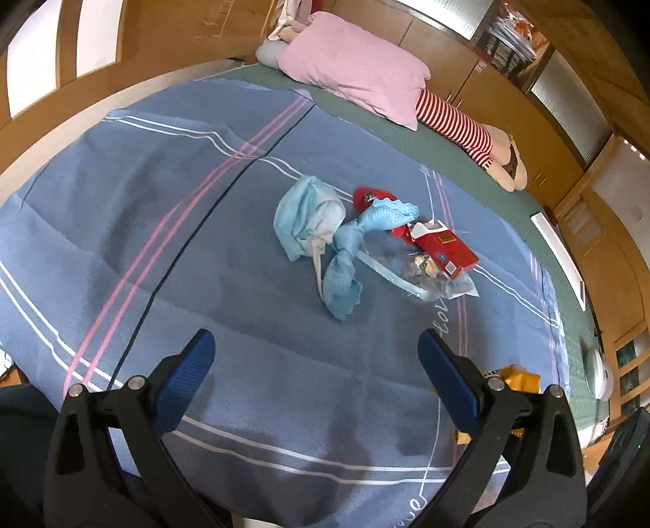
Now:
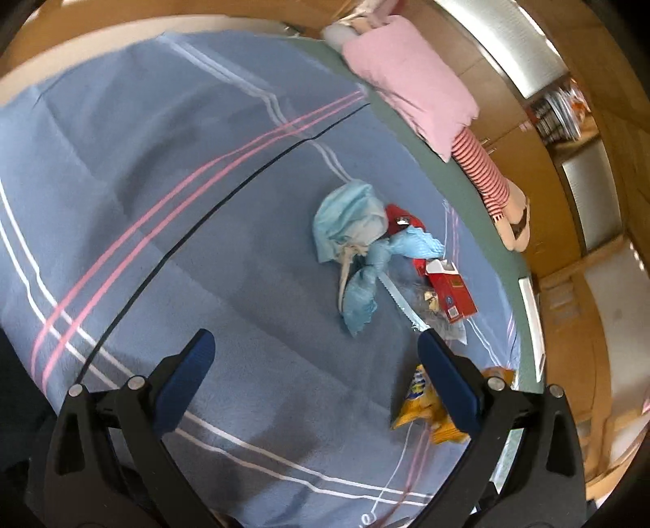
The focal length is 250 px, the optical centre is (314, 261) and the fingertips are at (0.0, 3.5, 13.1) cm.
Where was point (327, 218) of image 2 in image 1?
[286, 220]
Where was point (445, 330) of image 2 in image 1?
[451, 288]
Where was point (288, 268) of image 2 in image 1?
[262, 274]
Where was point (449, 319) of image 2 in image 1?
[450, 276]
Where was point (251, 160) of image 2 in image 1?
[209, 193]
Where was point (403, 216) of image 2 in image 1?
[370, 193]
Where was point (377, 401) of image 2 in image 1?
[389, 379]
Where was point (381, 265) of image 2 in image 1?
[352, 246]
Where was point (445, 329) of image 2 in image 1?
[450, 287]
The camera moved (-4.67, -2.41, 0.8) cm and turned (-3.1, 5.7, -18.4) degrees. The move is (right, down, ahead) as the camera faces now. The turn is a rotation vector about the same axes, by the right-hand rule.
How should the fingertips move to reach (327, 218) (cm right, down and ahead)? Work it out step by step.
In image 1: (286, 220)
Lens distortion: small
Corrected for the turn = (286, 220) rotated by (3.1, -5.7, 18.4) degrees = (277, 195)
Shift in x = 277 - 327 = -50 px
Pixels from centre = 277 - 314 = -37 px
Depth = (focal length * move right - pixels from centre * move ahead) / shift = (250 * (-4.67) - (-37) * 0.8) / (-50) = (-1167.5 - (-29.6)) / (-50) = -1137.9 / (-50) = 22.8 cm
Right of the camera = (x - centre x) * depth / focal length = (327 - 314) * 22.8 / 250 = 1.2 cm
Down from the camera = (y - centre y) * depth / focal length = (218 - 261) * 22.8 / 250 = -3.9 cm
From the fingertips = (right, down, depth) - fingertips = (1.2, -3.9, 22.8) - (0.0, 3.5, 13.1) = (1.2, -7.4, 9.7) cm
Between the fingers? no
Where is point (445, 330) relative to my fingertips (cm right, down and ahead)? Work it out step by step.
In image 1: (451, 288)
Lens distortion: too large to triangulate
Depth by eye ≈ 27.3 cm
Right of the camera ≈ 16.4 cm
Down from the camera ≈ 8.7 cm
From the fingertips = (right, down, depth) - fingertips = (16.4, 8.7, 27.3) - (0.0, 3.5, 13.1) = (16.4, 5.2, 14.2) cm
Between the fingers? no
